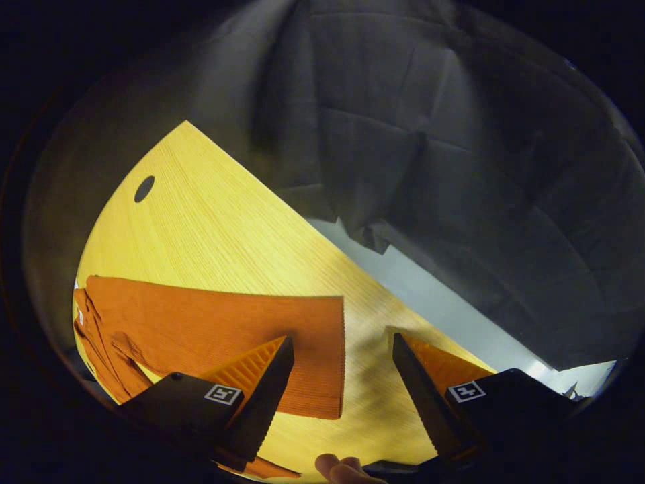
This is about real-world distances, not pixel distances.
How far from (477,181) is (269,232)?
0.492 metres

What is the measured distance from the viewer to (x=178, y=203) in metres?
0.243

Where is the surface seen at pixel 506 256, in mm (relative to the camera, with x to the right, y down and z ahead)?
(600, 50, 519)

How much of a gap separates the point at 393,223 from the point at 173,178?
2.521ft

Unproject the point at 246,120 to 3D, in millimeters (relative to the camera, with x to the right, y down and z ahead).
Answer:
(-200, -344, 439)

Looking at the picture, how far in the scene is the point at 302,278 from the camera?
18.1cm

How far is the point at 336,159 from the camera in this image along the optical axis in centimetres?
65.6

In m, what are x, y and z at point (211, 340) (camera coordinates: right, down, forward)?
(-0.105, 0.101, 0.162)

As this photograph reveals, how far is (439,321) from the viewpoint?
34.96 inches

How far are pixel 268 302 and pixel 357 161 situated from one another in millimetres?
573

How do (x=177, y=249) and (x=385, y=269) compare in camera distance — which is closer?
(x=177, y=249)

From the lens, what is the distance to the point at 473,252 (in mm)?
623

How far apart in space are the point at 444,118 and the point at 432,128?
4.5 cm

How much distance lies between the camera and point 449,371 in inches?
3.04

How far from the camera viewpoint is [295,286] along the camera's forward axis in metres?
0.180

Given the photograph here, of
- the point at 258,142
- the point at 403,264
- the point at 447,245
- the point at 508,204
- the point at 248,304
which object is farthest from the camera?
the point at 403,264

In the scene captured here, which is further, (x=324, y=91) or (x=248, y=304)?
(x=324, y=91)

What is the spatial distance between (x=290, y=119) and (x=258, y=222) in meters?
0.491

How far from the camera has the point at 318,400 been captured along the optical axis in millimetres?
130

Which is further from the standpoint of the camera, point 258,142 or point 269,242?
point 258,142

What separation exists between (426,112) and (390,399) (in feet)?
1.735

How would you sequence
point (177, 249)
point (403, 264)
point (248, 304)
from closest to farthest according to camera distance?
point (248, 304)
point (177, 249)
point (403, 264)

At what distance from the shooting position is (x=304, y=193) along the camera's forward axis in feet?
3.041
